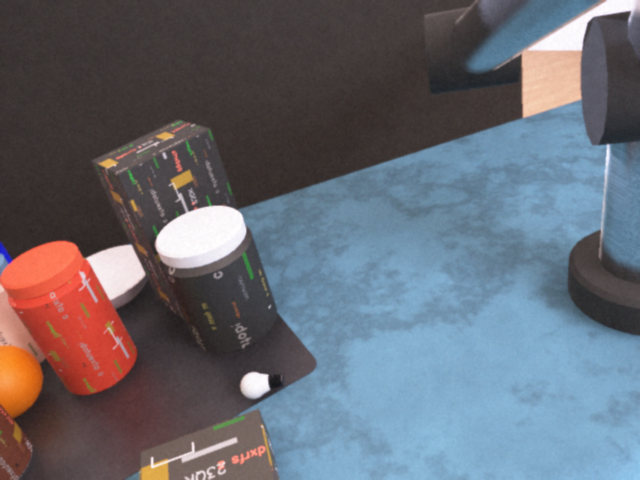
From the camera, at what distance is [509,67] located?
22.41 inches

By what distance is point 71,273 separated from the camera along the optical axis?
0.45m

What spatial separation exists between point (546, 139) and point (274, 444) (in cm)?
53.0

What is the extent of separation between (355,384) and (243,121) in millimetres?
567

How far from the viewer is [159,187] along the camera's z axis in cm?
50.2

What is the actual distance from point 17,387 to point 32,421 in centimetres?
3.9

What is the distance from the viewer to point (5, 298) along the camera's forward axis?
0.51m

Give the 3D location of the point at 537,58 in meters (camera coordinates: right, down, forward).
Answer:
(1.076, -0.897, 2.736)

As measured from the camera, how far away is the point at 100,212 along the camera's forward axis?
91.0 centimetres

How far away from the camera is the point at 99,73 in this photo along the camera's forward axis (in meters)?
0.81

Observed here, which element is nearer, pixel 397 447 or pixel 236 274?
pixel 397 447

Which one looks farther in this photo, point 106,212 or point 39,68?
point 106,212

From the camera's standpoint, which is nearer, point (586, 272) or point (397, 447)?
point (397, 447)

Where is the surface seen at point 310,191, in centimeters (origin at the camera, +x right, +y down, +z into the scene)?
(-1.3, -6.5, 74.0)

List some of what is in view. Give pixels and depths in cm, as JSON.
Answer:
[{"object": "jar", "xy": [69, 317], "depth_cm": 45.4}]

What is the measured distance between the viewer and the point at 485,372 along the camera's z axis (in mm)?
430

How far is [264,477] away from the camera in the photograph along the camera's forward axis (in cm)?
36.1

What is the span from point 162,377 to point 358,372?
18.1 centimetres
